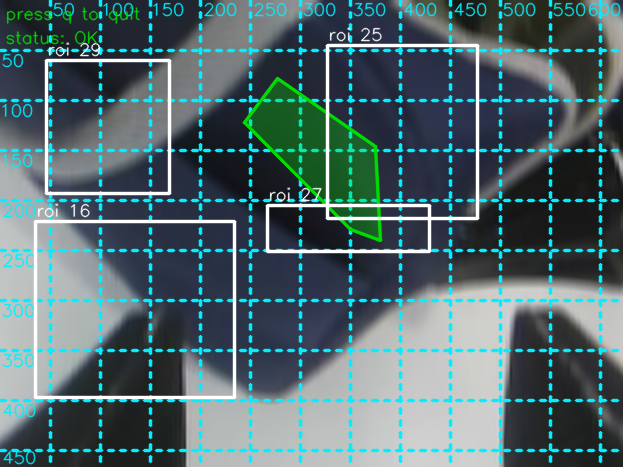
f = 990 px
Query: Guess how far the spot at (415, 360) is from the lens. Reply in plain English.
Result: Looks like 41.1 cm.
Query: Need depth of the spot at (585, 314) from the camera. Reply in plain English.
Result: 44.0 cm or so.
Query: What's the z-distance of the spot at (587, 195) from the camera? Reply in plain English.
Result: It's about 29.0 cm away.
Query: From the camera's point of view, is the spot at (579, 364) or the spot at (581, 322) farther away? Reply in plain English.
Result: The spot at (581, 322) is further away.
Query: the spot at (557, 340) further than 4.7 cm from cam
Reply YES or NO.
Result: YES
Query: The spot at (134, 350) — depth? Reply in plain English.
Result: The spot at (134, 350) sits about 10.5 cm away.
